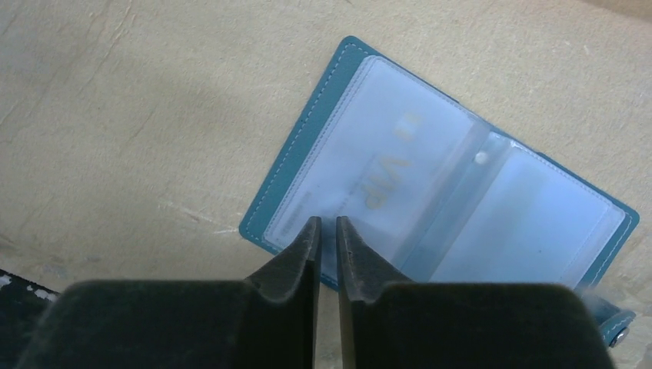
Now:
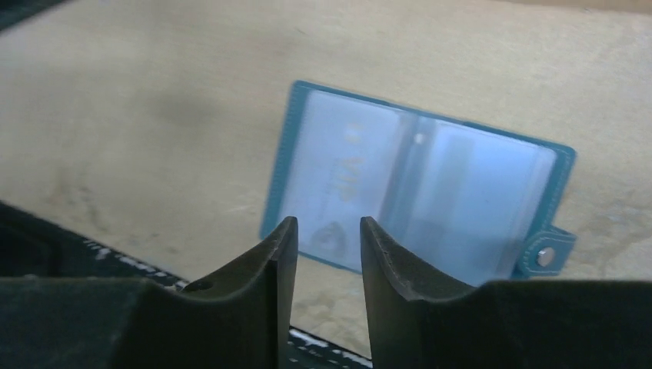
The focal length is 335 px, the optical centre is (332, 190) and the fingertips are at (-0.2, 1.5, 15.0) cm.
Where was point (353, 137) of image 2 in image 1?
[405, 132]
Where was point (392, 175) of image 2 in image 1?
[438, 193]
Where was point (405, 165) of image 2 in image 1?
[455, 185]
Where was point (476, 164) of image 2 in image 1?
[540, 205]
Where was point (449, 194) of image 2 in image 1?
[497, 233]
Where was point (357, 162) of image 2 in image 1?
[400, 165]
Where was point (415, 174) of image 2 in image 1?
[464, 198]
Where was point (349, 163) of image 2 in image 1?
[390, 163]
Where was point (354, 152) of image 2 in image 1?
[401, 152]
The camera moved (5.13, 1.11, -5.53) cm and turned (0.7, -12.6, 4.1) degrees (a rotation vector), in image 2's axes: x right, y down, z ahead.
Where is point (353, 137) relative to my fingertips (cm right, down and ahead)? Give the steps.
Match in image 1: (405, 132)
Lens distortion: small
With the camera's turn undone = (405, 132) rotated by (-0.7, 12.6, -4.1) degrees = (482, 124)
Parallax in x = 482 - 353 = 129 px
Pixels from centre = 482 - 332 = 150 px
Depth = (focal length · move right - pixels from centre · move ahead) / parallax = (335 · 5.13 - 150 · (-5.53)) / 129 = (1718.55 - (-829.5)) / 129 = 2548.05 / 129 = 19.8 cm
Right of the camera = (x - centre x) · depth / focal length = (353 - 332) · 19.8 / 335 = 1.2 cm
Down from the camera = (y - centre y) · depth / focal length = (137 - 190) · 19.8 / 335 = -3.1 cm
From the fingertips = (right, down, depth) - fingertips = (1.2, -3.1, 19.8) - (-0.2, 1.5, 15.0) = (1.4, -4.6, 4.8) cm
Between the fingers? no
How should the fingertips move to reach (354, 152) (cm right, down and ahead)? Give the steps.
Match in image 1: (401, 152)
Lens distortion: small
With the camera's turn undone = (401, 152) rotated by (-0.7, 12.6, -4.1) degrees = (480, 146)
Parallax in x = 480 - 354 = 126 px
Pixels from centre = 480 - 332 = 148 px
Depth = (focal length · move right - pixels from centre · move ahead) / parallax = (335 · 5.13 - 148 · (-5.53)) / 126 = (1718.55 - (-818.44)) / 126 = 2536.99 / 126 = 20.1 cm
Right of the camera = (x - centre x) · depth / focal length = (354 - 332) · 20.1 / 335 = 1.3 cm
Down from the camera = (y - centre y) · depth / focal length = (152 - 190) · 20.1 / 335 = -2.3 cm
From the fingertips = (right, down, depth) - fingertips = (1.3, -2.3, 20.1) - (-0.2, 1.5, 15.0) = (1.5, -3.8, 5.1) cm
Between the fingers? no
